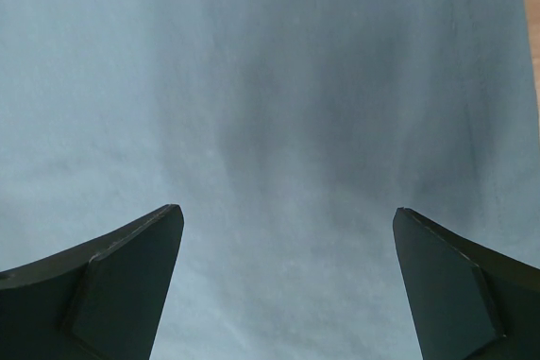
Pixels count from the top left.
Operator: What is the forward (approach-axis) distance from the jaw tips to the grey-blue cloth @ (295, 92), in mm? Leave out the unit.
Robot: 48
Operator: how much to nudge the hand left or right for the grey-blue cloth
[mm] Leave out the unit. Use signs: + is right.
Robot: 4
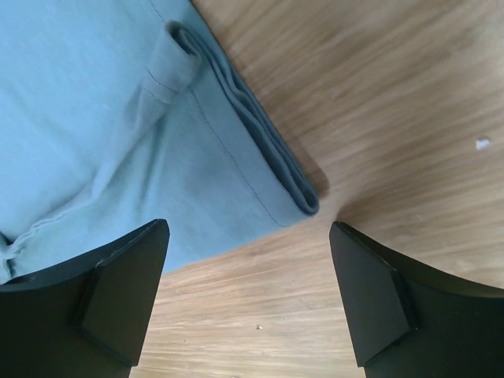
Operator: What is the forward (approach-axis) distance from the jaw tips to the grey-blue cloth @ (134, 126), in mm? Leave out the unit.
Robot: 51
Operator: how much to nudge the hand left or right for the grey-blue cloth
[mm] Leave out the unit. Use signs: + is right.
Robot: -62
